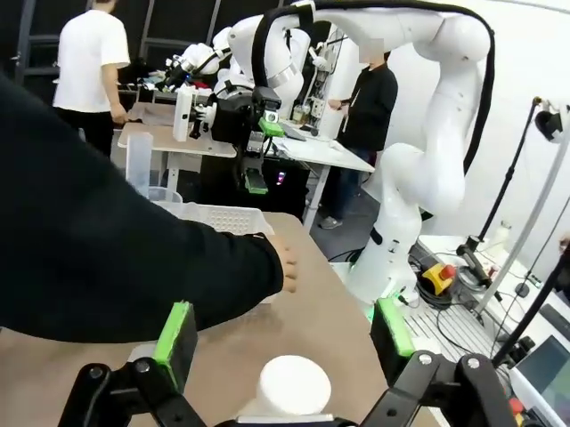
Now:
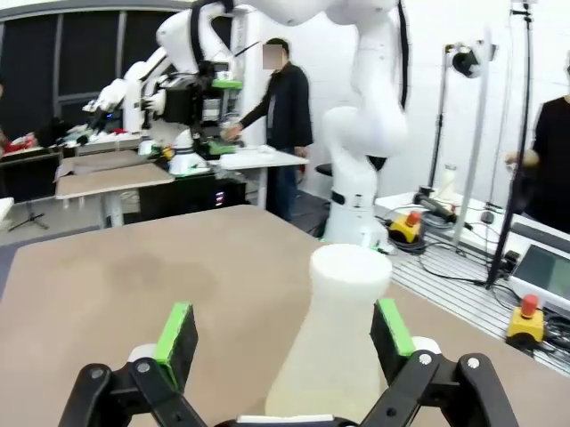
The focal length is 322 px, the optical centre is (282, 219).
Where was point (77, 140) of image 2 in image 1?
[156, 84]
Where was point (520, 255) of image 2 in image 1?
[534, 345]
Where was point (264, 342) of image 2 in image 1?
[240, 377]
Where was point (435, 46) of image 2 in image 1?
[529, 89]
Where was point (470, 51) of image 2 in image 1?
[557, 113]
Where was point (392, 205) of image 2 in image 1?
[436, 247]
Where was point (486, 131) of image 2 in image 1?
[556, 191]
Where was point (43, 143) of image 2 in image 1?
[122, 79]
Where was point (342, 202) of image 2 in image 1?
[379, 242]
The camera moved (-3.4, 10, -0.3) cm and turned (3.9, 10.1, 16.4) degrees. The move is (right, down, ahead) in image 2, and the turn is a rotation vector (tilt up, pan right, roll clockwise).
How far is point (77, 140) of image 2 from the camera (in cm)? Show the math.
Match in image 1: (156, 84)
Lens distortion: too large to triangulate
Estimated depth ~ 300.0 cm
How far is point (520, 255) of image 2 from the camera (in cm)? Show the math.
Match in image 1: (534, 345)
Lens distortion: too large to triangulate
Estimated depth ~ 78.5 cm
